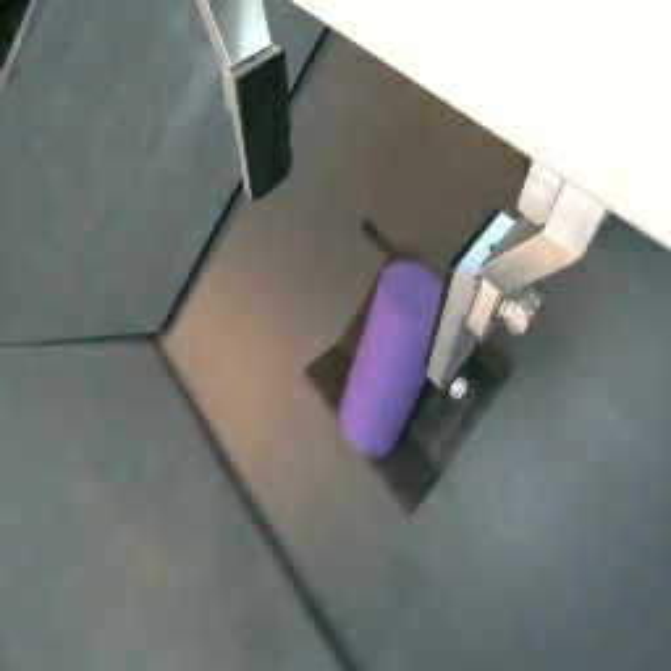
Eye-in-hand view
Estimate the camera's range to the spot at pixel (310, 363). Roughly is fine.
38 centimeters
Find the distance between the spot at pixel (237, 182) and the camera. Roughly is fine.
42 centimeters
Based on this photo, what's the distance between the spot at pixel (310, 363) and the spot at pixel (64, 114)? Roughly is fine.
29 centimeters
Depth of the spot at pixel (321, 114) from the viewer? Roughly is fine.
39 centimeters
The spot at pixel (591, 467) is how far from the spot at pixel (237, 182)? Roughly is fine.
36 centimeters
Next: depth of the spot at pixel (155, 355) minus depth of the spot at pixel (64, 114). Roughly is fine.
7 centimeters
Between the spot at pixel (155, 355) and the spot at pixel (124, 224), what's the distance? Roughly is fine.
11 centimeters
Checking: how far is the spot at pixel (591, 467) from my camera right now? Roughly is fine.
28 centimeters
